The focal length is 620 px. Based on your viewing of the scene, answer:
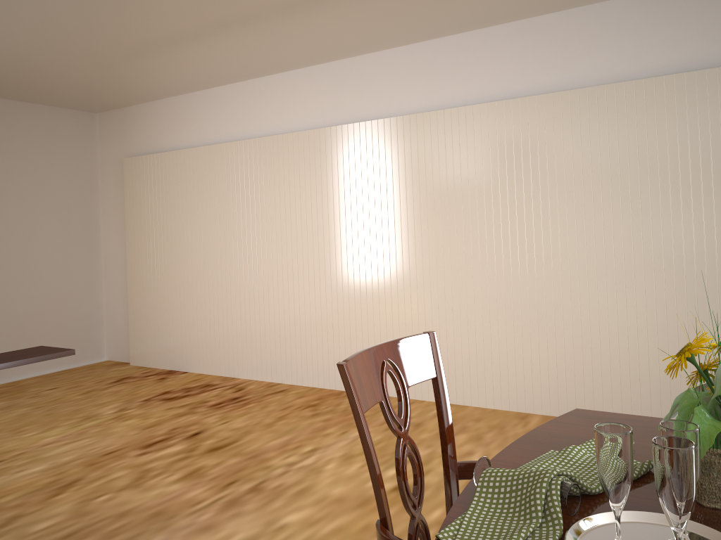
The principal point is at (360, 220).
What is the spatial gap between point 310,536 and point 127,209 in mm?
4223

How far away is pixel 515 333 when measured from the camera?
3875 mm

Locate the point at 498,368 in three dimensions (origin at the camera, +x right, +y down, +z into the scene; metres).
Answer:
(0.87, 0.94, 3.93)

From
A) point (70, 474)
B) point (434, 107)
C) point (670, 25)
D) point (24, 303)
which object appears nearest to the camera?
point (70, 474)

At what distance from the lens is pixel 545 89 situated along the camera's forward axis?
3836mm

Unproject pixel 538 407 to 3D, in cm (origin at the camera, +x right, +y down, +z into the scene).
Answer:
(109, 114, 380)

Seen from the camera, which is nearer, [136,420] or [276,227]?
[136,420]

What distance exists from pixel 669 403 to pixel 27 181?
17.5 ft

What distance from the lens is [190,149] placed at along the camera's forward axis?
5397 millimetres

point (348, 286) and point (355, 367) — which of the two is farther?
point (348, 286)

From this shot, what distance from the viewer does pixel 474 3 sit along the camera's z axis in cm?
359

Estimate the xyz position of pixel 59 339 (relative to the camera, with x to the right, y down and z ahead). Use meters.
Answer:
(-2.79, 1.10, 5.76)

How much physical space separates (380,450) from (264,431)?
2.58ft

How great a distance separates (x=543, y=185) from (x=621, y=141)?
498mm

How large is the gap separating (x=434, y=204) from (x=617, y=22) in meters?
1.54

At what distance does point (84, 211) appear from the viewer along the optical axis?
6039mm

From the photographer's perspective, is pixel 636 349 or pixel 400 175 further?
pixel 400 175

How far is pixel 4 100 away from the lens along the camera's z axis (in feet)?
17.8

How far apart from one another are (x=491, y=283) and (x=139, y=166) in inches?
138

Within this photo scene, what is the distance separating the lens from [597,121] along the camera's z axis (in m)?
3.61

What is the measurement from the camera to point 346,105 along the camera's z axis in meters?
4.62

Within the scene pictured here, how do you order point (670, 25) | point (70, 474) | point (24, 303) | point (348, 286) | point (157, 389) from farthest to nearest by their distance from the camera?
1. point (24, 303)
2. point (157, 389)
3. point (348, 286)
4. point (670, 25)
5. point (70, 474)

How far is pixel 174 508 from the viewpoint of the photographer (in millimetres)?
2684
